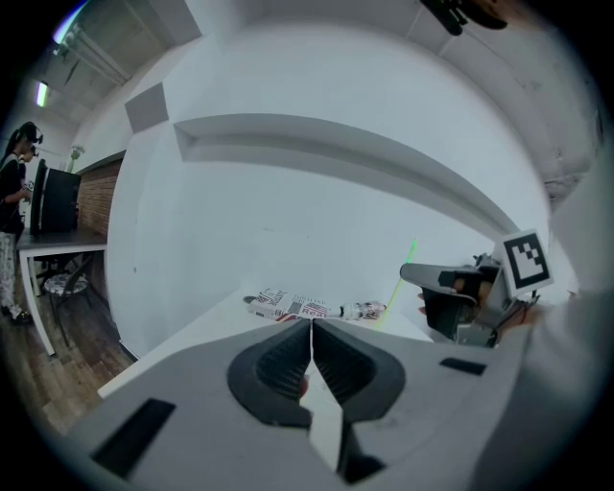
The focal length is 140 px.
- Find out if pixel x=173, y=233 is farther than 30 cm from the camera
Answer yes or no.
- Yes
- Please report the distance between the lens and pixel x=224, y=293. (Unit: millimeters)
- 617 mm
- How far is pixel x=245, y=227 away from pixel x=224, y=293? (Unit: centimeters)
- 33.3 cm
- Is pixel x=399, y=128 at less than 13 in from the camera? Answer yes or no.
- No
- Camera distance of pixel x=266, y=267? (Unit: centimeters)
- 61.2 cm
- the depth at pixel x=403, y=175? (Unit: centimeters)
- 60.0 cm
